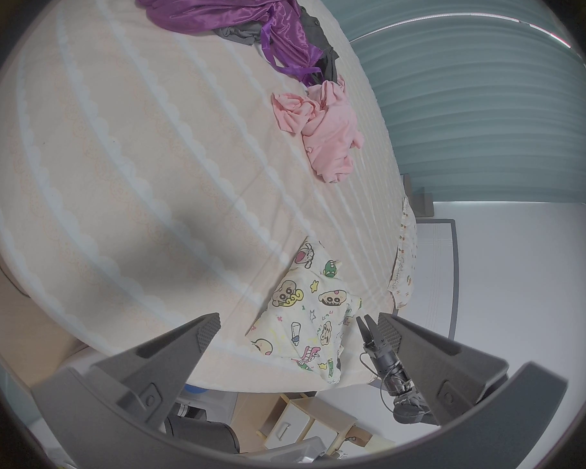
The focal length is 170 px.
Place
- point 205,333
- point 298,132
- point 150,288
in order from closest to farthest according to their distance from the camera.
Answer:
point 205,333 → point 150,288 → point 298,132

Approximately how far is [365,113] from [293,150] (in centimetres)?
62.7

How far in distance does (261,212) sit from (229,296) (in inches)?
5.00

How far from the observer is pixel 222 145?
19.6 cm

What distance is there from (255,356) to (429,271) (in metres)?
1.431

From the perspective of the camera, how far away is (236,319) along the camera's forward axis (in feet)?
0.694

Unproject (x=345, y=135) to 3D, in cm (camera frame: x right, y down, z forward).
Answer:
(10.1, -19.2, 28.5)

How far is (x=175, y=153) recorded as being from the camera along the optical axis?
0.510 ft

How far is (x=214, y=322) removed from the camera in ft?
0.279

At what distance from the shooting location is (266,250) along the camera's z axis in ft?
0.824

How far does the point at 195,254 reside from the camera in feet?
0.579

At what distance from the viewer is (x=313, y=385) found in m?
0.351

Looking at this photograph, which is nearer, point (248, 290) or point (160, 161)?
point (160, 161)

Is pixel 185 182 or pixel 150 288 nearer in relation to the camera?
pixel 150 288

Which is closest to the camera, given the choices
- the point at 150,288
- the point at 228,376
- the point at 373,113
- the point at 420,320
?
the point at 150,288

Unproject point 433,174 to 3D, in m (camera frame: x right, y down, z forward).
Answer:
(1.395, -0.599, 1.284)

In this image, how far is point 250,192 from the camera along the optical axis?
231 mm

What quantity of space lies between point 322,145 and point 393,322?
1.019 feet

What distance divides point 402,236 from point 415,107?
1059mm

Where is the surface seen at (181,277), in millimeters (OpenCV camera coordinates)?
(-125, 48, 163)

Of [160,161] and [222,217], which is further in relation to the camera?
[222,217]

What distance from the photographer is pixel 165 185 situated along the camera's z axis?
15.1cm

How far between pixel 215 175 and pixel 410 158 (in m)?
1.775
